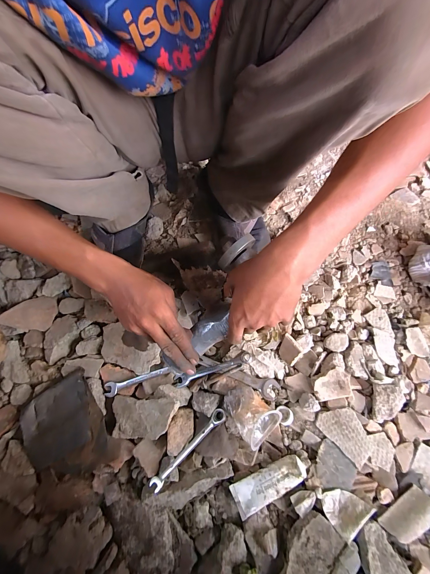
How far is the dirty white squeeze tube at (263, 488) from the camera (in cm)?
38.0
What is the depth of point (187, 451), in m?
0.392
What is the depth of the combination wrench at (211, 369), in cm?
43.9
